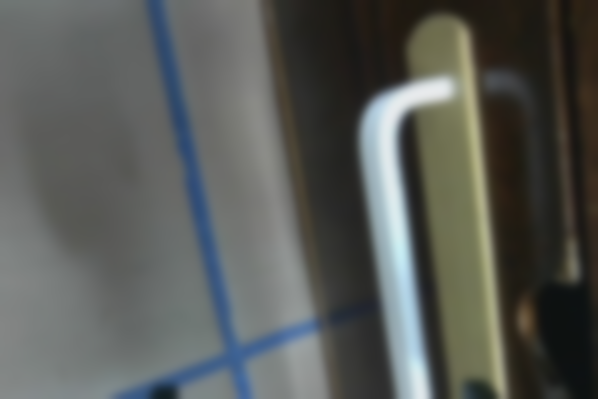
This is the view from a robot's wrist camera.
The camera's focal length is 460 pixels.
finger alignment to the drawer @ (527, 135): 2 inches right, 3 inches up
